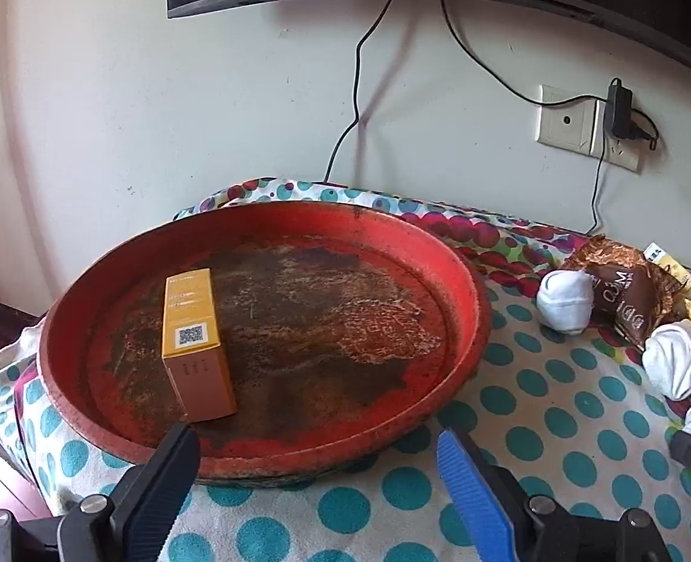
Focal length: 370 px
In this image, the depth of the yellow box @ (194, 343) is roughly 16.8 centimetres.
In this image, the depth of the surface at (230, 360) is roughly 23.1 centimetres.
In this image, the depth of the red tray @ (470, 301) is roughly 24.5 centimetres.
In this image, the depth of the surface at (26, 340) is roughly 44.3 centimetres.
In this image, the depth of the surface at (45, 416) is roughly 17.3 centimetres.
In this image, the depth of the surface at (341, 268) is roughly 34.2 centimetres.
